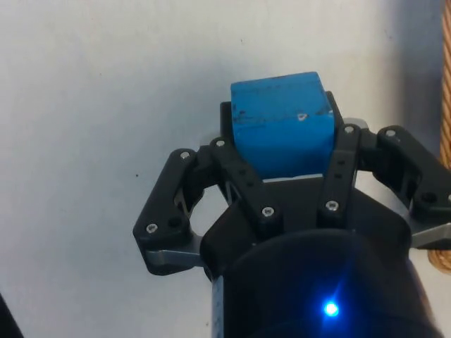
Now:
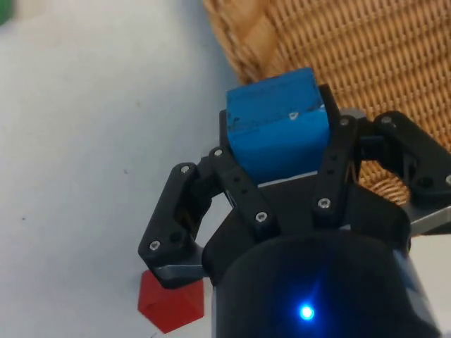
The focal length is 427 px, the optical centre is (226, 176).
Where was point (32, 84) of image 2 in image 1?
[207, 40]
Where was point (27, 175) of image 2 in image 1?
[161, 132]
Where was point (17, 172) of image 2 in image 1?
[152, 127]
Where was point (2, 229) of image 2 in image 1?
[110, 183]
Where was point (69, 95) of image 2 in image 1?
[238, 59]
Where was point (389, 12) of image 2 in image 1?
out of view
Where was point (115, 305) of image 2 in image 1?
[185, 284]
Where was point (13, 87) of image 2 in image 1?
[187, 39]
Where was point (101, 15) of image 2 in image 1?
out of view
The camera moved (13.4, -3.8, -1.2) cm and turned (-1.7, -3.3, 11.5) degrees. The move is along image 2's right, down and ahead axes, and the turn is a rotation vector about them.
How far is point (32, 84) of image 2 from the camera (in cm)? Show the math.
In image 1: (207, 40)
Lens distortion: small
Without the rotation = (207, 40) rotated by (1.7, 3.3, -11.5) degrees = (203, 31)
Parallax in x = 203 − 32 = 171 px
Pixels from centre = 203 − 226 = -23 px
Depth = (focal length × move right − pixels from centre × move ahead) ÷ parallax = (427 × 13.4 − (-23) × (-1.2)) ÷ 171 = (5721.8 − 27.6) ÷ 171 = 5694.2 ÷ 171 = 33.3 cm
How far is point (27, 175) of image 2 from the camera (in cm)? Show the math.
In image 1: (161, 132)
Lens distortion: small
Without the rotation = (161, 132) rotated by (1.7, 3.3, -11.5) degrees = (177, 131)
Parallax in x = 177 − 27 = 150 px
Pixels from centre = 177 − 226 = -49 px
Depth = (focal length × move right − pixels from centre × move ahead) ÷ parallax = (427 × 13.4 − (-49) × (-1.2)) ÷ 150 = (5721.8 − 58.8) ÷ 150 = 5663 ÷ 150 = 37.8 cm
